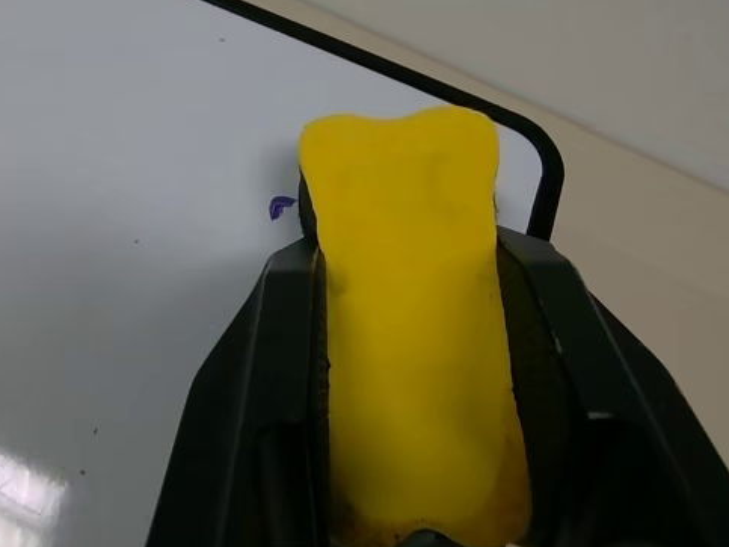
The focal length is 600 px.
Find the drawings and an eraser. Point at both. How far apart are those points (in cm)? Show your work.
Drawings: at (281, 209), depth ≈ 12.9 cm
Eraser: at (414, 293), depth ≈ 8.8 cm
Offset in the image plane ≈ 2.7 cm
Depth offset = 12.9 - 8.8 = 4.1 cm
Total distance = sqrt(offset in the image plane^2 + depth offset^2) = sqrt(2.7^2 + 4.1^2) = 4.9 cm
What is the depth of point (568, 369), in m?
0.065
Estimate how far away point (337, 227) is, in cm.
9.4
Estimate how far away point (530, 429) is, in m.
0.073
